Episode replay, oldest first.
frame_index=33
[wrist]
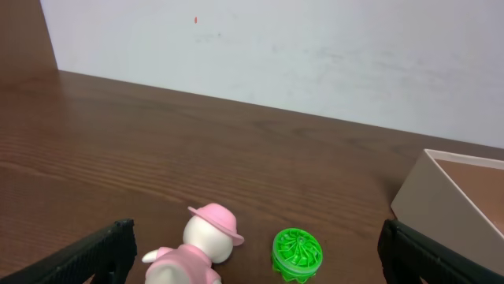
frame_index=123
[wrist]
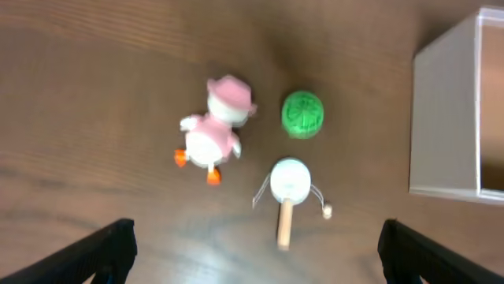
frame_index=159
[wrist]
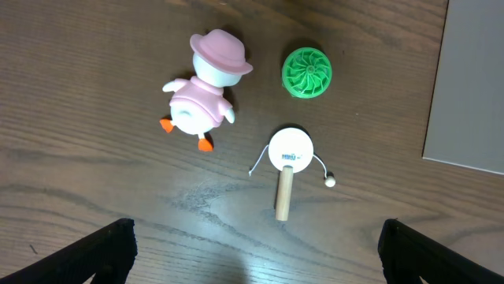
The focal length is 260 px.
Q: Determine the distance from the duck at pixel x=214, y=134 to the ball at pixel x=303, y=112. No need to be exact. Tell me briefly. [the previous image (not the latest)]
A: 0.11m or so.
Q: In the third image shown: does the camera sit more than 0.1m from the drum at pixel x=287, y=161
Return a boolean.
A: True
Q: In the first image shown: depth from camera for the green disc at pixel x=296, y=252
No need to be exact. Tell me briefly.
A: 0.25m or so.
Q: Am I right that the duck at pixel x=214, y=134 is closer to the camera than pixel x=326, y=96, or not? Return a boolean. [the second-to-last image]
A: True
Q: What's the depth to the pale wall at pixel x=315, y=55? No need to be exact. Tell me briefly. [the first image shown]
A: The depth is 0.53m.
